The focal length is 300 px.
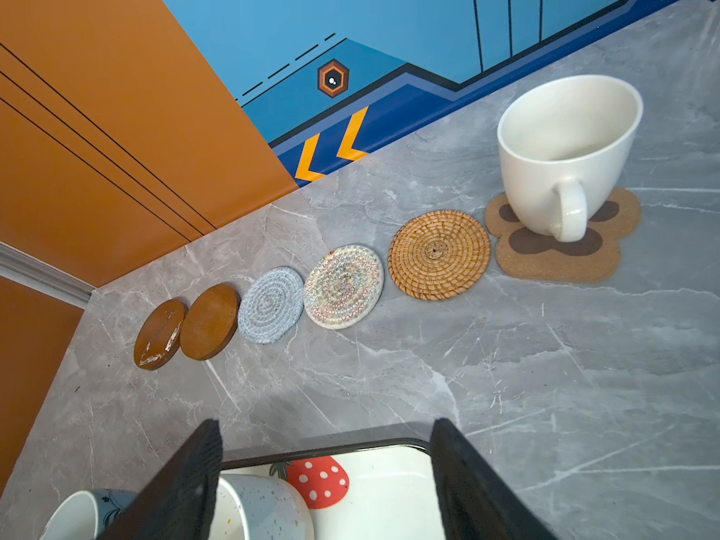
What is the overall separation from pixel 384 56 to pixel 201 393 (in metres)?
0.483

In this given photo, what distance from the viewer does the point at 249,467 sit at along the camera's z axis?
295mm

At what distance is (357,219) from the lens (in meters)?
0.420

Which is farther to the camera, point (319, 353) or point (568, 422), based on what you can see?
point (319, 353)

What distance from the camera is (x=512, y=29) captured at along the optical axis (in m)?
0.403

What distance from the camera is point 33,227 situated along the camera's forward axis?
20.89 inches

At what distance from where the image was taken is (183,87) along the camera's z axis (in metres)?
0.389

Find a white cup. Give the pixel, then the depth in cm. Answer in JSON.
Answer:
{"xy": [563, 150], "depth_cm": 28.5}

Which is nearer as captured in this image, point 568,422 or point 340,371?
point 568,422

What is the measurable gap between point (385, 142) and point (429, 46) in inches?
5.30

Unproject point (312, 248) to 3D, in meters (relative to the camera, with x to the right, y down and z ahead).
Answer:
(-0.071, -0.029, 0.429)

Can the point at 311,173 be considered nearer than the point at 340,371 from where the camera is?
No

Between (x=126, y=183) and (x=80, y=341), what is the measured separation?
0.338 meters

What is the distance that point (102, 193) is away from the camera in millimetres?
496

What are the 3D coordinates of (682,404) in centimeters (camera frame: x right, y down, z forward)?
(20.7, 8.1, 22.2)

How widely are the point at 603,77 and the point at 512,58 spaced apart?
247 millimetres

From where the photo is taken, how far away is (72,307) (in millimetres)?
659

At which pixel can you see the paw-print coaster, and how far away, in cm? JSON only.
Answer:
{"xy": [557, 261], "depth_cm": 28.7}

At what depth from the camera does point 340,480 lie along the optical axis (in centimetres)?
26.9
